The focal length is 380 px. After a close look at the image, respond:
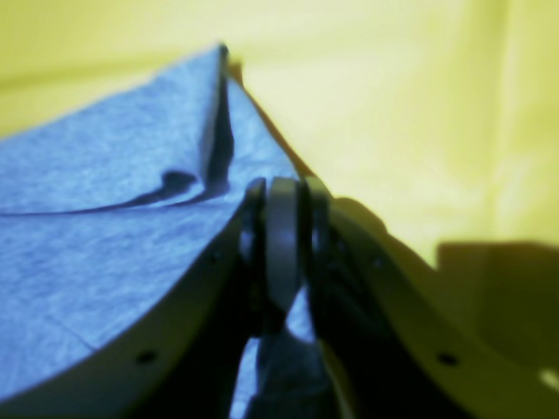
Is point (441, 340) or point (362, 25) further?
point (362, 25)

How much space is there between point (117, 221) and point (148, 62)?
73 millimetres

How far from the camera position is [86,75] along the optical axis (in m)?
0.177

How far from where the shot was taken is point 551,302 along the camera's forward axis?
124 millimetres

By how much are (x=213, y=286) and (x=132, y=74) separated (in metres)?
0.132

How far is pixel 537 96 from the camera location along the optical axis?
0.443 feet

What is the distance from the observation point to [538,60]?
13.7 centimetres

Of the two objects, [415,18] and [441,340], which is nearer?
[441,340]

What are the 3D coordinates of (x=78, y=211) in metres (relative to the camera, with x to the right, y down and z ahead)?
(-0.082, 0.001, 0.156)

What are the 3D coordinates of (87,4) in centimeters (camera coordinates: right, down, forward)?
(-9.0, -9.6, 18.2)

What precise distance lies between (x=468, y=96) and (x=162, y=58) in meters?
0.128

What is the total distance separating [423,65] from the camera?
0.477 feet

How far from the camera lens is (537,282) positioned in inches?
4.96

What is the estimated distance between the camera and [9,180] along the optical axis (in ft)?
0.540

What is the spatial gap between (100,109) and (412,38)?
0.126 m

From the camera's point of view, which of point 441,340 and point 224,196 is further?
point 224,196

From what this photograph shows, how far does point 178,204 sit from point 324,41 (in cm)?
8.8

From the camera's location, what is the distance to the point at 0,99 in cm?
18.6

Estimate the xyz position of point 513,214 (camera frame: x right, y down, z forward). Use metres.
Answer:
(0.083, 0.002, 0.131)

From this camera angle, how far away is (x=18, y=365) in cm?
16.1
